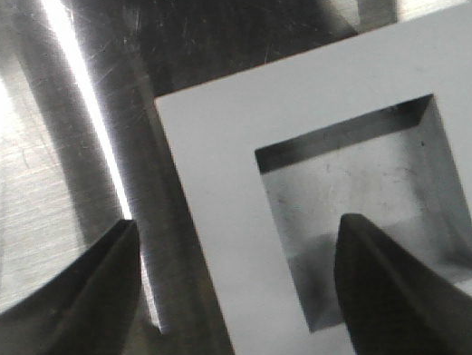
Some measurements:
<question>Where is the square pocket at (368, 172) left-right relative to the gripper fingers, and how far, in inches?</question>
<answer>Right 1.5in</answer>
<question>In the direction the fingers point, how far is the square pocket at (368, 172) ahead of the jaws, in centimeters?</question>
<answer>Around 2.2cm</answer>
